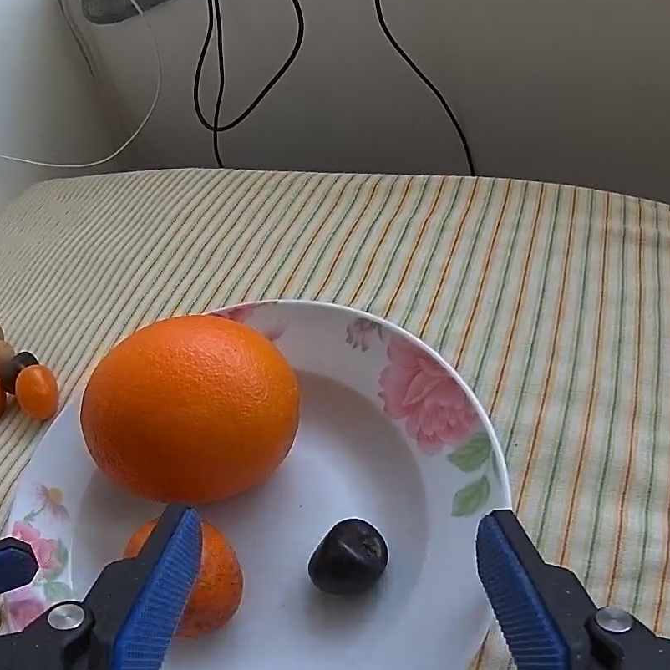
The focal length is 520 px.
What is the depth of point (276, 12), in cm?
34.1
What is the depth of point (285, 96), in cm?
41.2
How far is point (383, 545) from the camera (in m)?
0.15
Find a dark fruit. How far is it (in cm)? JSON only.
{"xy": [349, 567], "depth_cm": 14.5}
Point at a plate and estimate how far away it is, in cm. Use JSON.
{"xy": [466, 392], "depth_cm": 16.0}
